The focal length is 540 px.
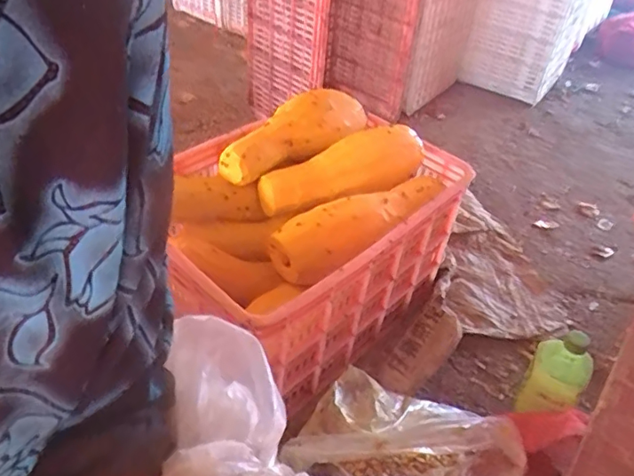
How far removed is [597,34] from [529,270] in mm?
1446

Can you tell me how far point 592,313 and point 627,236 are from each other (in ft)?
0.891

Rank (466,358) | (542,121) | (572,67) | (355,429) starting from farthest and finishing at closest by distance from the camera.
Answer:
(572,67), (542,121), (466,358), (355,429)

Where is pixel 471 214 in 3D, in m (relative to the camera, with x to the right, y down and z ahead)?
(0.358, -0.055, 1.249)

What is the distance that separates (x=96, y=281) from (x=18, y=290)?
28 millimetres

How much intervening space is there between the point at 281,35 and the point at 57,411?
1155mm

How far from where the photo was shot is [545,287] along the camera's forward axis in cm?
110.6

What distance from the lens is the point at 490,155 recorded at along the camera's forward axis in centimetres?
146.8

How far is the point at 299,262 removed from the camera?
30.40 inches

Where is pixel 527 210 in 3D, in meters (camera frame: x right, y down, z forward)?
(0.508, -0.065, 1.294)

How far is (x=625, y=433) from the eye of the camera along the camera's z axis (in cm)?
46.2

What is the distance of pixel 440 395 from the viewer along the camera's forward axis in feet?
2.912

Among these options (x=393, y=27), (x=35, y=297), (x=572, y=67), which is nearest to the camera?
(x=35, y=297)

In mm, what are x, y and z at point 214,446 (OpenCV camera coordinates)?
(-59, 119, 308)

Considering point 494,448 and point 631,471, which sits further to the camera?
point 494,448

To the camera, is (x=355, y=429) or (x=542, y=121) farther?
(x=542, y=121)

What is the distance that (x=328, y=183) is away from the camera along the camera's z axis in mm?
859

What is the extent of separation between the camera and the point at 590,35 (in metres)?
2.114

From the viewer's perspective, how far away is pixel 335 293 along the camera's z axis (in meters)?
0.723

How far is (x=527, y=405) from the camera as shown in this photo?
0.786m

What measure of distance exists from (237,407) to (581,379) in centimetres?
60.0

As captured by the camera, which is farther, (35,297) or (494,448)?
(494,448)

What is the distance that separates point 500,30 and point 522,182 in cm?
51.1
